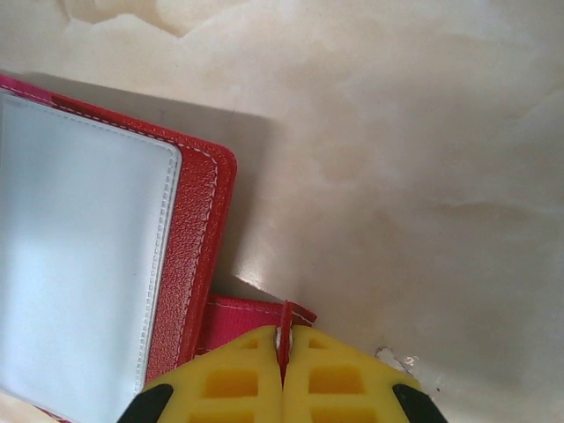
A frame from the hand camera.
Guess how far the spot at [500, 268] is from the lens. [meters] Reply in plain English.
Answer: The spot at [500, 268] appears at a camera distance of 0.086 m.
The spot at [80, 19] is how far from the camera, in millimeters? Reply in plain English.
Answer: The spot at [80, 19] lies at roughly 96 mm from the camera.
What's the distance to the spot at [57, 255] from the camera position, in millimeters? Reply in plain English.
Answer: From the viewpoint of this photo, the spot at [57, 255] is 106 mm away.
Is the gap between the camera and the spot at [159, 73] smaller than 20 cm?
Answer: Yes.
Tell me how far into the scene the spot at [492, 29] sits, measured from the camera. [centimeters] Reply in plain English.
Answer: The spot at [492, 29] is at a depth of 7.7 cm.
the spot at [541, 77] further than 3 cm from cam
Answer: Yes.
